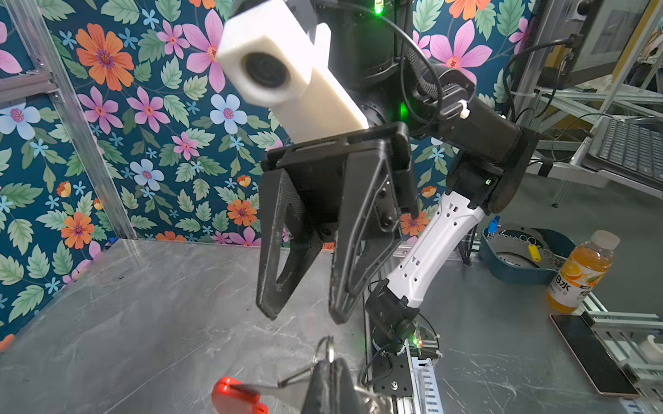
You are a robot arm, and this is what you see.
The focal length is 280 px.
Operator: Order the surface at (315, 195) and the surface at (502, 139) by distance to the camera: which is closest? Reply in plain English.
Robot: Pretty sure it's the surface at (315, 195).
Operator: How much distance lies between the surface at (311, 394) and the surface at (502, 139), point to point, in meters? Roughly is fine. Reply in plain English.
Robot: 0.37 m
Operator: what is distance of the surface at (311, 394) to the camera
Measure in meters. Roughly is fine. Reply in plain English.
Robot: It's about 0.07 m away.
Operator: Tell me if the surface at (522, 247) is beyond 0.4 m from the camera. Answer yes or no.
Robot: Yes
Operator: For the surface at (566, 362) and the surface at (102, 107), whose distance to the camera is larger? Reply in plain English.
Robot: I think the surface at (102, 107).
